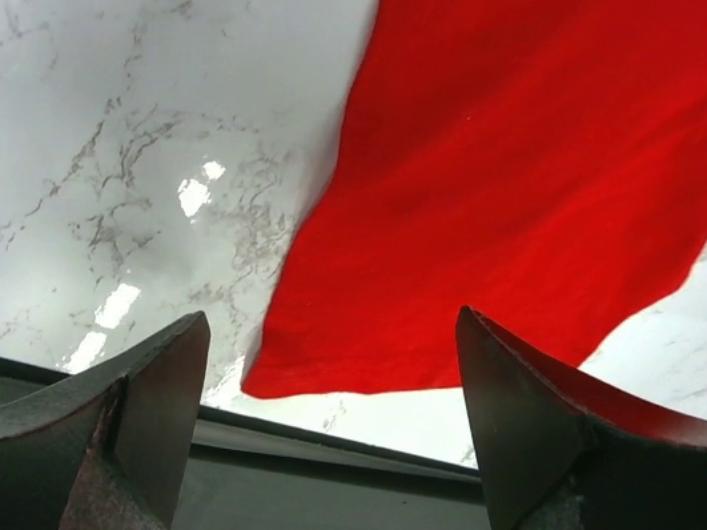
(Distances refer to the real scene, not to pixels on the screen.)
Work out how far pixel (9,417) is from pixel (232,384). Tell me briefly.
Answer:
Straight-line distance, pixel (9,417) to pixel (232,384): 12.7 centimeters.
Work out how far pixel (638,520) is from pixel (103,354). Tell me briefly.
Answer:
Straight-line distance, pixel (638,520) to pixel (103,354): 15.8 centimeters.
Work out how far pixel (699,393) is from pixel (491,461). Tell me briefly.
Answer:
Straight-line distance, pixel (699,393) to pixel (491,461): 29.6 centimeters.
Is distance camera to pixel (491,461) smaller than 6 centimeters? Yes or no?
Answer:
No.
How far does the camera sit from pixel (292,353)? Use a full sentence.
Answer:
The distance from the camera to pixel (292,353) is 19.3 centimeters.
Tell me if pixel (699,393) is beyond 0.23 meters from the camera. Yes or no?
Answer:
Yes.
